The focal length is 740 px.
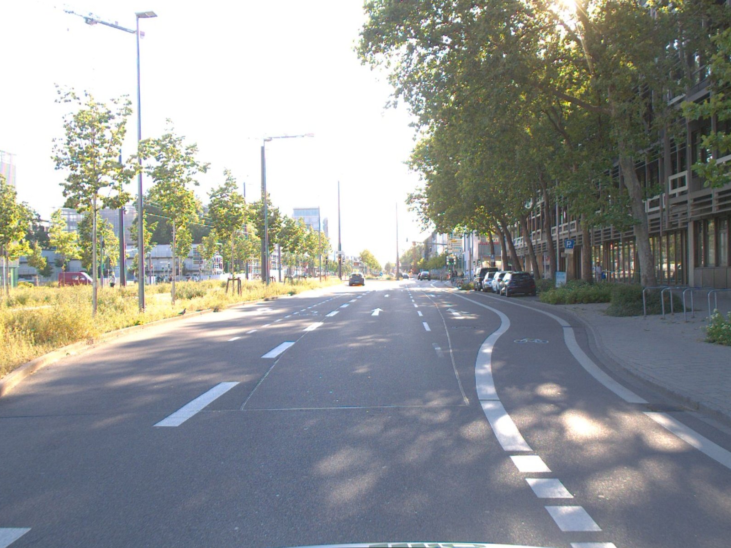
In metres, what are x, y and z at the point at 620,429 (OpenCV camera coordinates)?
(2.56, 1.49, 7.35)

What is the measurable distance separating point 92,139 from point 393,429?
14023 millimetres

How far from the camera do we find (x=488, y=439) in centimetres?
703

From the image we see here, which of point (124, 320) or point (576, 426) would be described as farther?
point (124, 320)

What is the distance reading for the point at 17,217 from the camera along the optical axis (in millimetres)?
37238

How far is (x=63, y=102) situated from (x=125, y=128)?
157 centimetres

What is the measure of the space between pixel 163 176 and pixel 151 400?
16.4m

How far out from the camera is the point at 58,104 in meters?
18.3

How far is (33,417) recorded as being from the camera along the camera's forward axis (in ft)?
26.6

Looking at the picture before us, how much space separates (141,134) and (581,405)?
17091 mm

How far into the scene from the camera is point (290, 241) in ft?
187

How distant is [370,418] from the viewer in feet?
26.3

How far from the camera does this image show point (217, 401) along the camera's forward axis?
9.07m

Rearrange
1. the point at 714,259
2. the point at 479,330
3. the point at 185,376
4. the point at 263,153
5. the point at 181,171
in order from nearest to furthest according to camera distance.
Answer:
the point at 185,376, the point at 479,330, the point at 181,171, the point at 714,259, the point at 263,153

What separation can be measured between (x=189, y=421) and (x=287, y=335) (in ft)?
33.8

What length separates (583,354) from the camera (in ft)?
45.8

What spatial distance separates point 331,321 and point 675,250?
2821 cm

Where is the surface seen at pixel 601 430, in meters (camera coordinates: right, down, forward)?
(2.35, 1.49, 7.28)

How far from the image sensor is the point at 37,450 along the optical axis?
21.8 ft

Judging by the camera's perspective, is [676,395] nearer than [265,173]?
Yes

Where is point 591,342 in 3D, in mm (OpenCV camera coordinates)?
(5081, 1462, 16450)

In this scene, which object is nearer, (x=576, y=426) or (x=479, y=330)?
(x=576, y=426)

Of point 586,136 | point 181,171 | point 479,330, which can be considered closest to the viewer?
point 479,330
